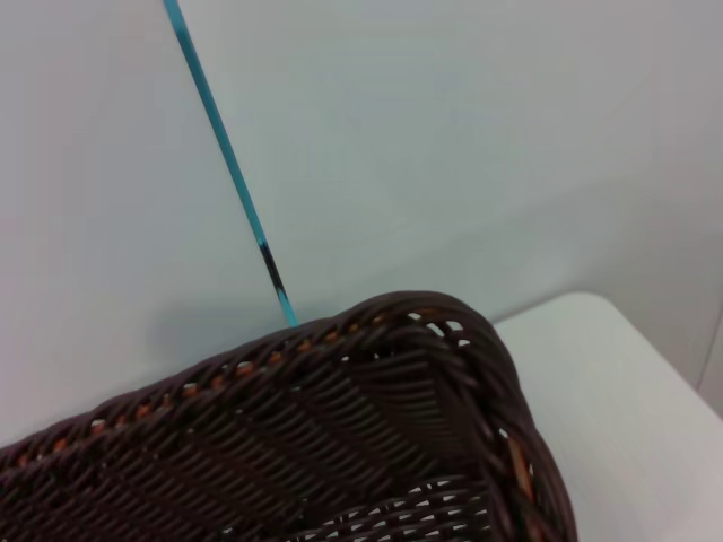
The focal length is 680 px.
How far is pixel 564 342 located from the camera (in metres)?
0.492

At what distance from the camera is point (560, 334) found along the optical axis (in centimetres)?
49.4
